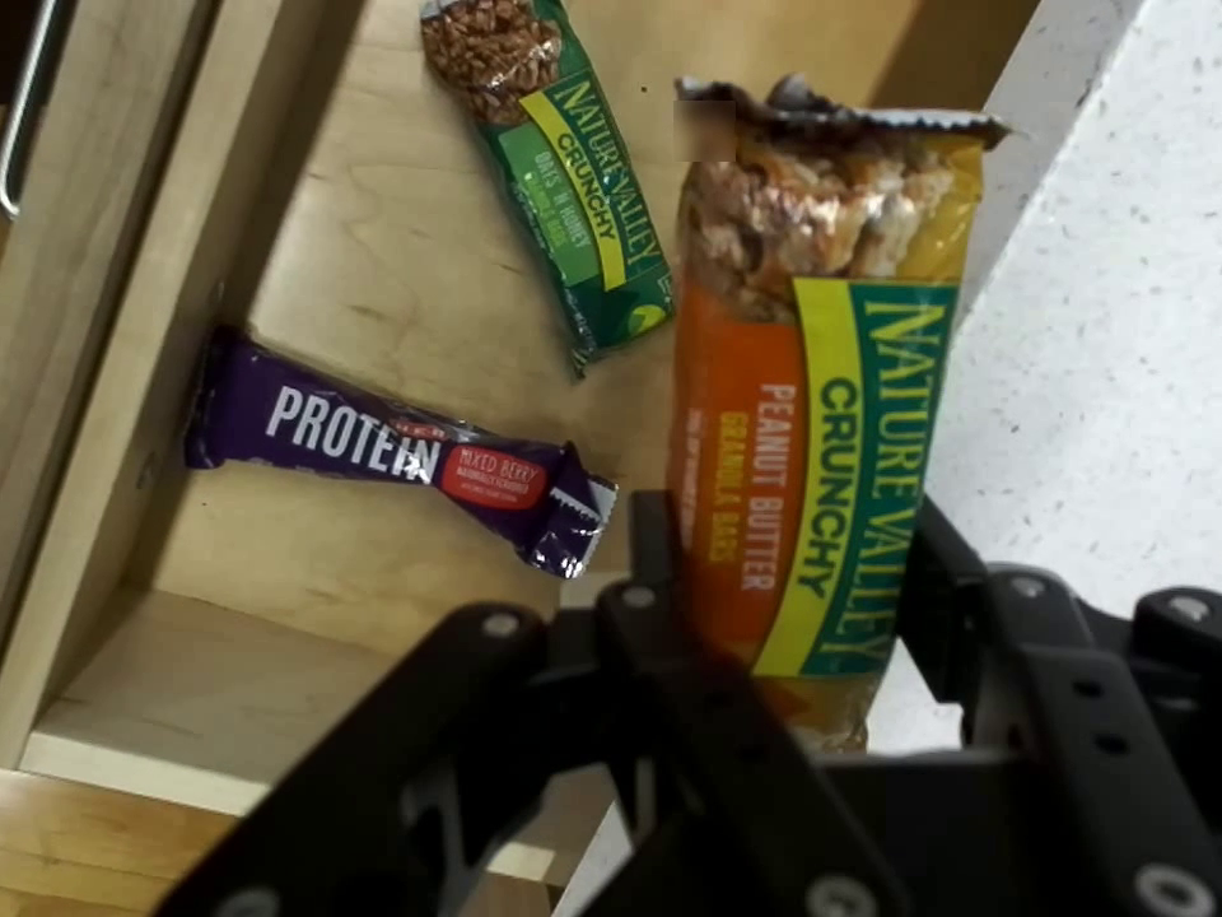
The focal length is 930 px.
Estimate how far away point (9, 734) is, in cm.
25.4
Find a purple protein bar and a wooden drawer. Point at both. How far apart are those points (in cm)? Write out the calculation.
Purple protein bar: pixel (280, 415), depth ≈ 31.0 cm
Wooden drawer: pixel (157, 613), depth ≈ 33.1 cm
Offset in the image plane ≈ 8.6 cm
Depth offset = 33.1 - 31.0 = 2.1 cm
Total distance = √(offset in the image plane² + depth offset²) = √(8.6² + 2.1²) = 8.9 cm
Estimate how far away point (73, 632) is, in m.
0.264
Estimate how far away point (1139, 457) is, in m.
0.219
